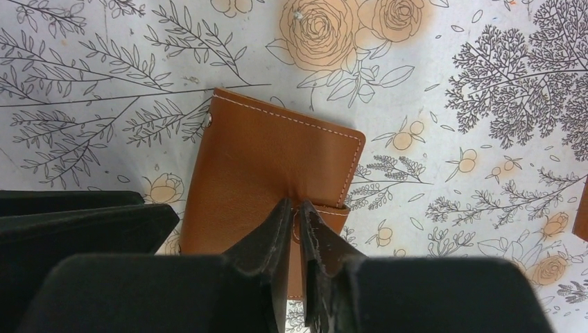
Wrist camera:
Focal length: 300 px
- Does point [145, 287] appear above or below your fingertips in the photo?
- below
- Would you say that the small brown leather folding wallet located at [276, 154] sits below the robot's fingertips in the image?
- no
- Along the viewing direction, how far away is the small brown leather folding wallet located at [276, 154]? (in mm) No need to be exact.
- about 156 millimetres
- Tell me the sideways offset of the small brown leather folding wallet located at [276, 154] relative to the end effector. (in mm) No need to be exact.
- 10 millimetres left
